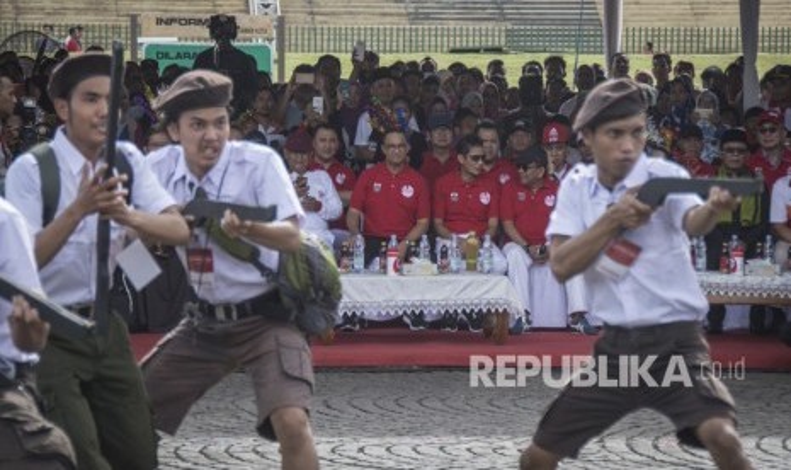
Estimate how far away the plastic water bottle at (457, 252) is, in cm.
1552.3
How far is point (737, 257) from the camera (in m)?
15.188
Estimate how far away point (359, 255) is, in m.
15.414
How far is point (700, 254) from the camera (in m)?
15.484
